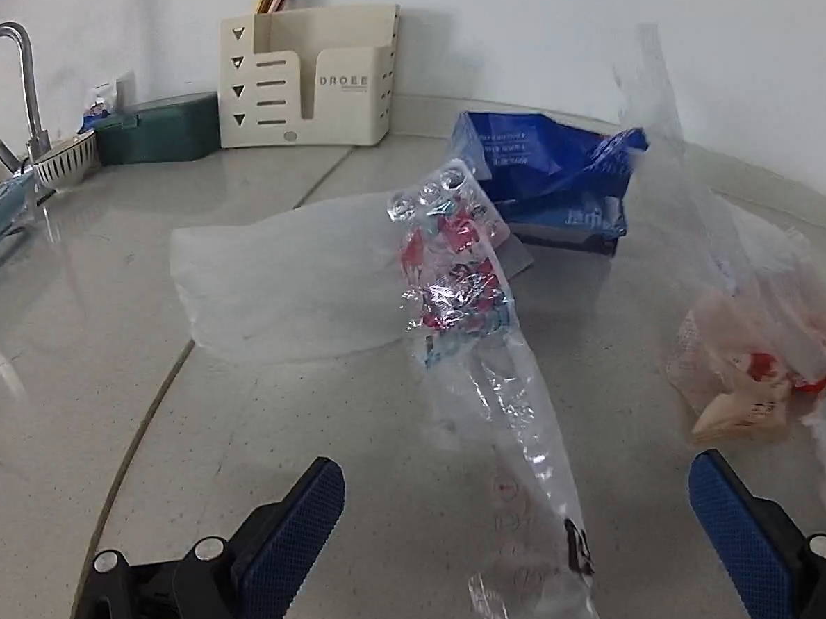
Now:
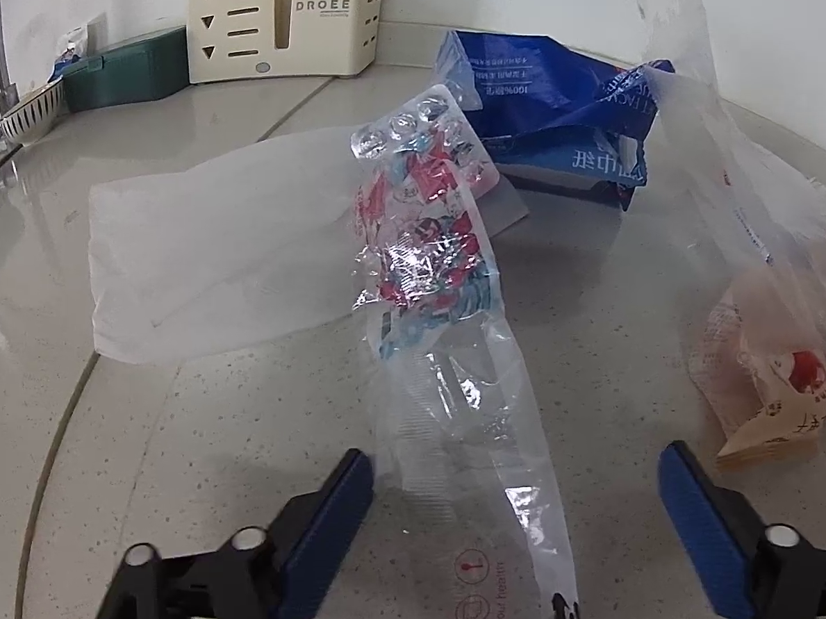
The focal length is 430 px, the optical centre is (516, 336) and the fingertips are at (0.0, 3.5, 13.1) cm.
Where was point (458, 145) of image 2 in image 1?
[475, 208]
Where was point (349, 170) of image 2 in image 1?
[388, 229]
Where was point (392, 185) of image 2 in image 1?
[427, 240]
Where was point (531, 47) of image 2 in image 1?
[528, 123]
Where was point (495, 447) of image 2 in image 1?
[517, 425]
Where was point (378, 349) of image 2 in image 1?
[424, 361]
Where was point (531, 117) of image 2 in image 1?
[531, 183]
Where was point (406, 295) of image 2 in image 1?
[444, 321]
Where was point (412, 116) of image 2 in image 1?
[436, 185]
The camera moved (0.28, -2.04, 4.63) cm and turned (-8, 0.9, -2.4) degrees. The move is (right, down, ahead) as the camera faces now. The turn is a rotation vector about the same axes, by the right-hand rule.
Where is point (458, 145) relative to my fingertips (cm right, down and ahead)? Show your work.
Match in image 1: (475, 208)
Lens distortion: too large to triangulate
Depth by eye ≈ 17.1 cm
Right of the camera ≈ -2.5 cm
Down from the camera ≈ -8.2 cm
Offset = (right, down, depth) − fingertips = (-2.5, -8.2, 17.1) − (0.0, 3.5, 13.1) = (-2.5, -11.7, 4.0) cm
Is that point where the fingertips would close? no
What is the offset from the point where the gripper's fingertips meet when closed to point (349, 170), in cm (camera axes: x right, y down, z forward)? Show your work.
Match in image 1: (388, 229)
Lens distortion: too large to triangulate
Depth by eye ≈ 18.3 cm
Right of the camera ≈ -7.9 cm
Down from the camera ≈ -7.9 cm
Offset = (right, down, depth) − fingertips = (-7.9, -7.9, 18.3) − (0.0, 3.5, 13.1) = (-7.9, -11.4, 5.2) cm
Is that point where the fingertips would close? no
